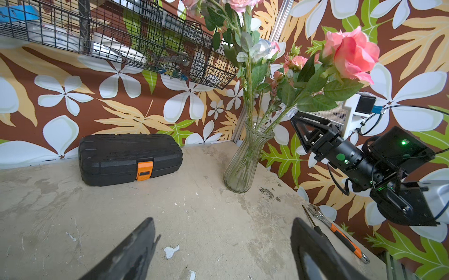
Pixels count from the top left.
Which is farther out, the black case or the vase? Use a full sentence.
Between the black case and the vase, the more distant from the lens is the vase.
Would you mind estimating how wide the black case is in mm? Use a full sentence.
In reality, the black case is 137 millimetres wide.
